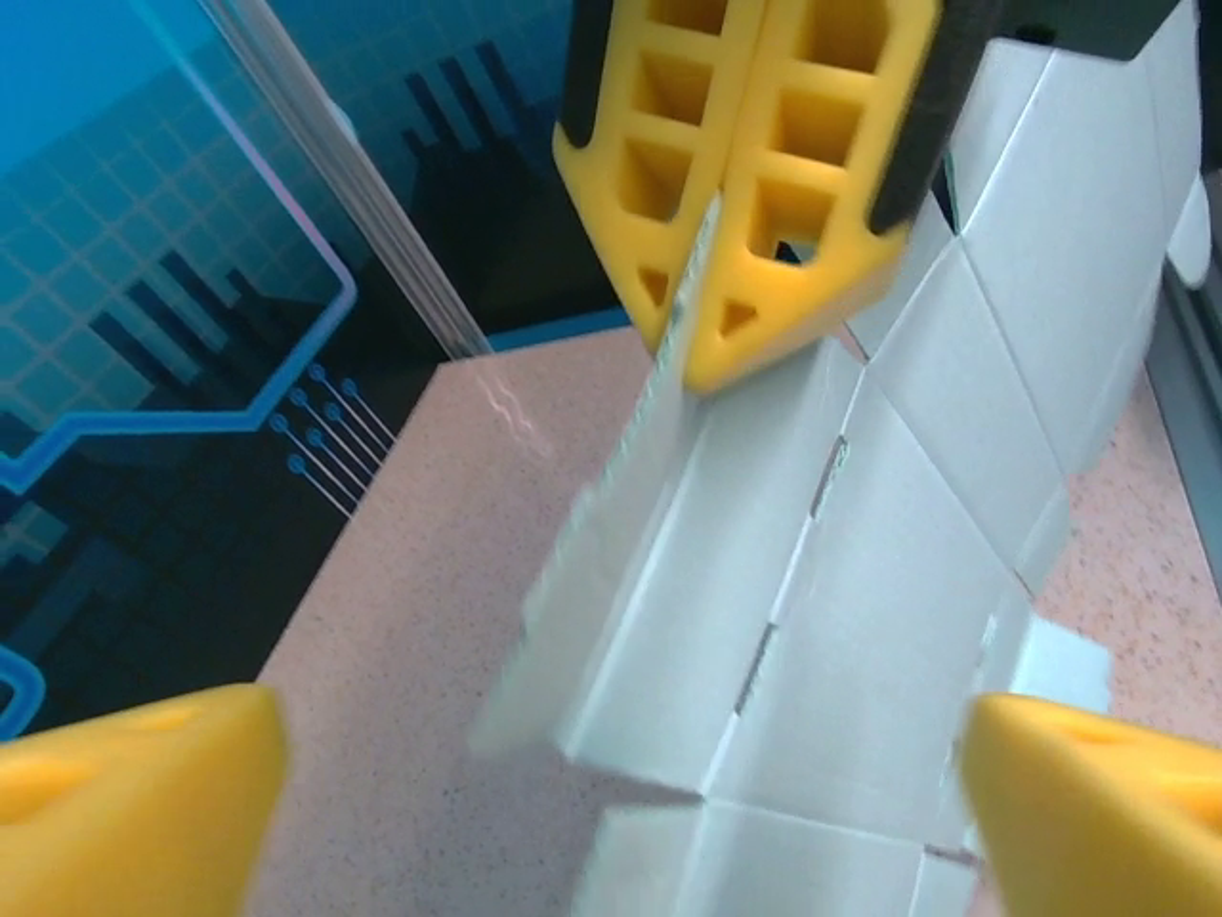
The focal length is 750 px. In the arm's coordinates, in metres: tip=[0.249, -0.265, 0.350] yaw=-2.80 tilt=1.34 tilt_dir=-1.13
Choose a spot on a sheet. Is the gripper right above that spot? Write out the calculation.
Sheet: at (860, 575)
Where the gripper would land: below the picture
Error right in the picture ≈ 0.031 m
Error up in the picture ≈ 0.072 m
Picture right, in the arm's axes = (cos(yaw), sin(yaw)) = (cos(-2.80), sin(-2.80)) = (-0.942, -0.335)
Picture up, in the arm's axes = (-sin(yaw), cos(yaw)) = (0.335, -0.942)
Move = error right · picture right + error up · picture up = 0.031 · (-0.942, -0.335) + 0.072 · (0.335, -0.942) = (-0.005, -0.078) m
Target = tip + move = (0.249, -0.265) + (-0.005, -0.078) = (0.244, -0.343) m
Distance to move = √((-0.005)² + (-0.078)²) = 0.078 m
Lined up (within 0.02 m)? 0.078 ≥ 0.02, so no
